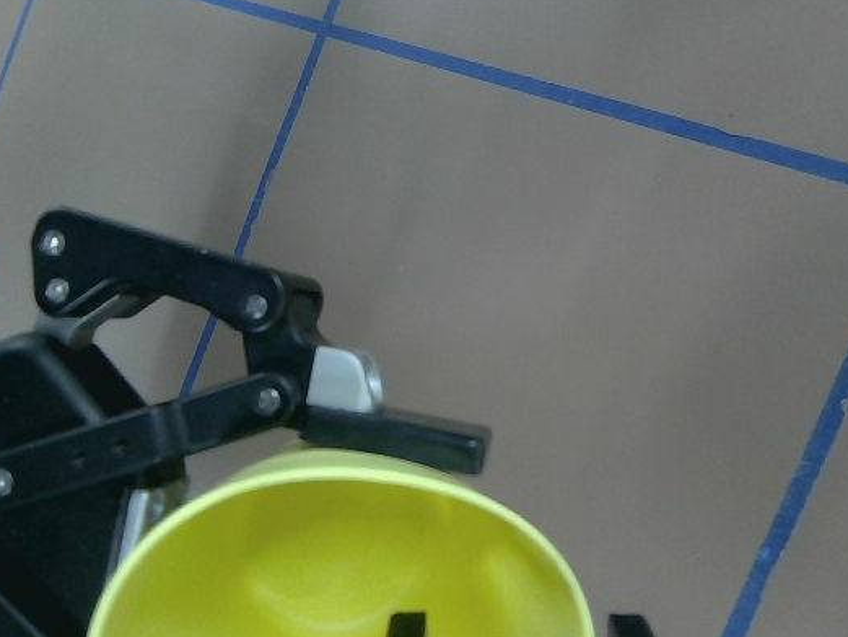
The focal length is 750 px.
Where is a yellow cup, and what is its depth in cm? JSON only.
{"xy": [319, 543], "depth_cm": 19.2}
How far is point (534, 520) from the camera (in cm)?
42.1
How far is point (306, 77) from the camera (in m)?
0.56
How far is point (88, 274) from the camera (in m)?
0.21
